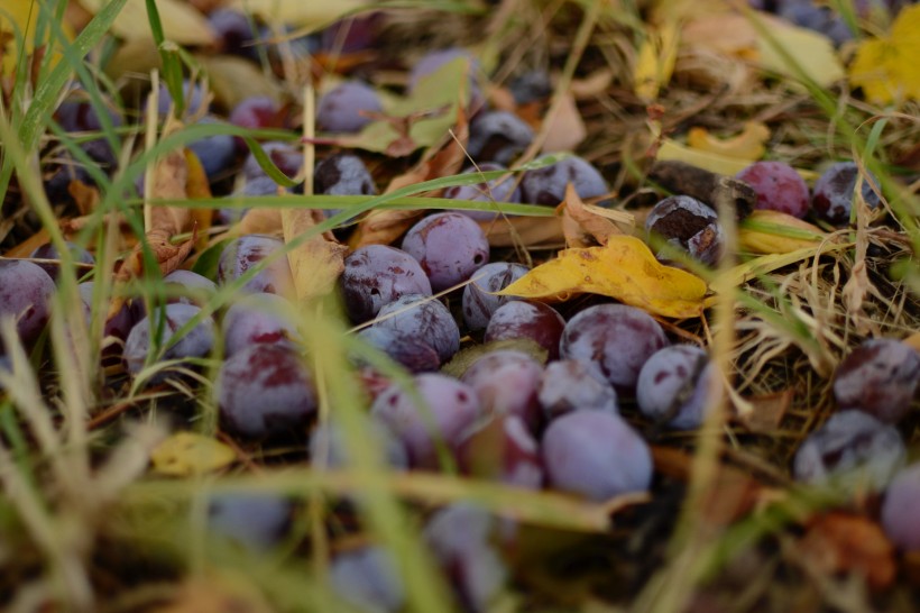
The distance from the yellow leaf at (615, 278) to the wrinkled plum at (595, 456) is 108 mm.
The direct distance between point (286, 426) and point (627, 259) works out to 152 mm.
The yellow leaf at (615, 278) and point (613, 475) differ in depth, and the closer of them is point (613, 475).
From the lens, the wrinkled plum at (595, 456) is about 391 mm away.
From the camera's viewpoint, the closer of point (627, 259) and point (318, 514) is point (318, 514).
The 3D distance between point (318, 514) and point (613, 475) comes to 95 mm.
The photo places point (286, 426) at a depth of 429 mm.
